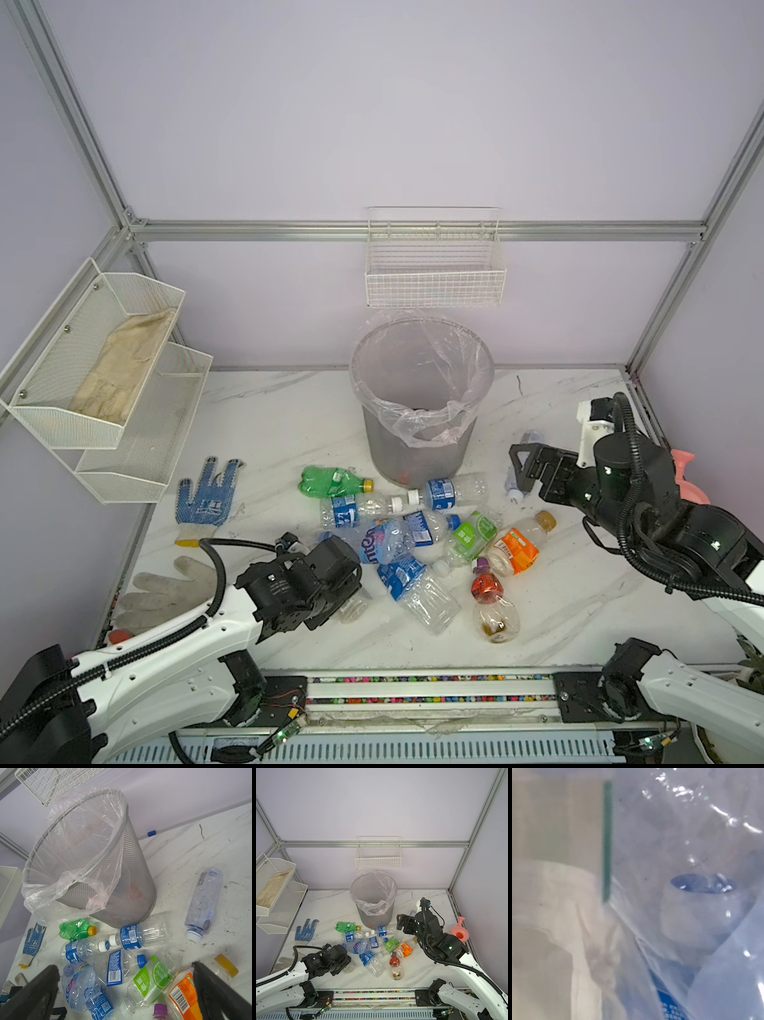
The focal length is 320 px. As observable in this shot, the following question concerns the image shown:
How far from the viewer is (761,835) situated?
0.349ft

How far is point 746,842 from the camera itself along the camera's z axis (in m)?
0.105

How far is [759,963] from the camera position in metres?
0.100

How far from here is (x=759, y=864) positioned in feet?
0.345

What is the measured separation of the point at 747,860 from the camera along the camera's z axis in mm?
104

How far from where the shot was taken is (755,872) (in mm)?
104

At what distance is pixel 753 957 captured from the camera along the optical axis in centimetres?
10.0

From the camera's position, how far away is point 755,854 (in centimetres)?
10.5

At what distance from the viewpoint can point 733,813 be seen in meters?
0.104
